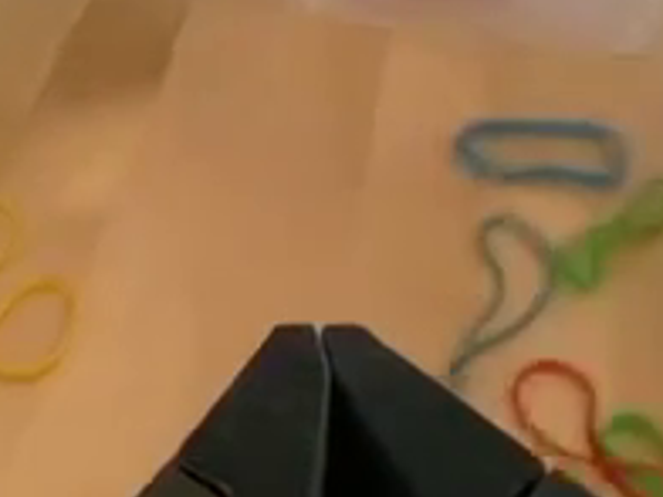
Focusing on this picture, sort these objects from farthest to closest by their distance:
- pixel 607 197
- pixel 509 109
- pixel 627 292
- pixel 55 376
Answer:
pixel 509 109 > pixel 607 197 > pixel 627 292 > pixel 55 376

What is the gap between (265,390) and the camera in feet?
0.29

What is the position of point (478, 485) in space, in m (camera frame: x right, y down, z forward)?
(0.009, 0.015, 0.074)

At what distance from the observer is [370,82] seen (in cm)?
48.7

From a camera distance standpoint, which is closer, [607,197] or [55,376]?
[55,376]

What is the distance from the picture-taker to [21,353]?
363 mm

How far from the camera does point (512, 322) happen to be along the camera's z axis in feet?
1.33

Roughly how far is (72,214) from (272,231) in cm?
7.6

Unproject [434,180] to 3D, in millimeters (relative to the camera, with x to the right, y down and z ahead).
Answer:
(40, -28, 452)

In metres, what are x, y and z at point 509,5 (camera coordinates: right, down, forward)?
(0.080, -0.112, 0.512)

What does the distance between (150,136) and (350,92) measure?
0.09 meters

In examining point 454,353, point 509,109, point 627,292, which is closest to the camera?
point 454,353

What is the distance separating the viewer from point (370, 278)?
16.17 inches

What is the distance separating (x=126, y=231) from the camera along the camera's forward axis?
407 millimetres

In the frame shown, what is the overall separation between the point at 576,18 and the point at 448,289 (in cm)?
17.3

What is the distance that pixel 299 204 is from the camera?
43.0 cm

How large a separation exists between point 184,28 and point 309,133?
0.281ft

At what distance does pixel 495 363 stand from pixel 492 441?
12.41 inches

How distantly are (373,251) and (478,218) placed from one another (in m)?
0.05

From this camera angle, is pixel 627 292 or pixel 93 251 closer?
pixel 93 251

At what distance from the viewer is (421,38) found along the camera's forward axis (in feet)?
1.69

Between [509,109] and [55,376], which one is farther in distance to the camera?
[509,109]

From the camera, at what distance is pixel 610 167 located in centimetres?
47.3
